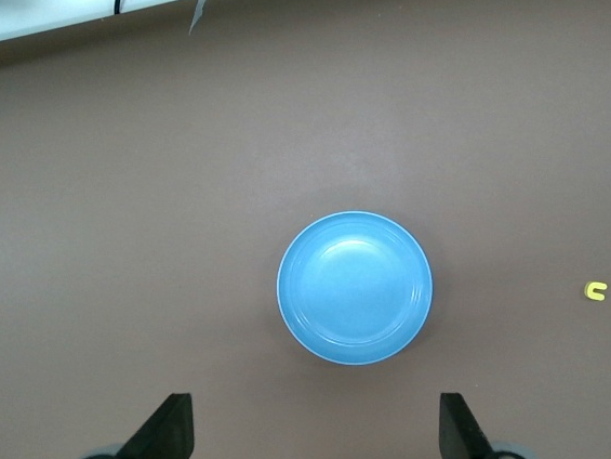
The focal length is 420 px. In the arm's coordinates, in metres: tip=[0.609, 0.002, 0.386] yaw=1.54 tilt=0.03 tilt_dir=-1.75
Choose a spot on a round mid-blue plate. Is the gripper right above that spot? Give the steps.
Round mid-blue plate: pixel (354, 274)
Spot straight below the gripper: (345, 266)
Error right in the picture ≈ 0.011 m
Error up in the picture ≈ -0.010 m
Picture right, in the arm's axes = (cos(yaw), sin(yaw)) = (cos(1.54), sin(1.54)) = (0.031, 1.000)
Picture up, in the arm's axes = (-sin(yaw), cos(yaw)) = (-1.000, 0.031)
Move = error right × picture right + error up × picture up = 0.011 × (0.031, 1.000) + (-0.010) × (-1.000, 0.031) = (0.010, 0.011) m
New position = tip + move = (0.609, 0.002) + (0.010, 0.011) = (0.619, 0.013) m
Distance to move = √(0.010² + 0.011²) = 0.015 m
Lined up (within 0.02 m)? 0.015 < 0.02, so yes
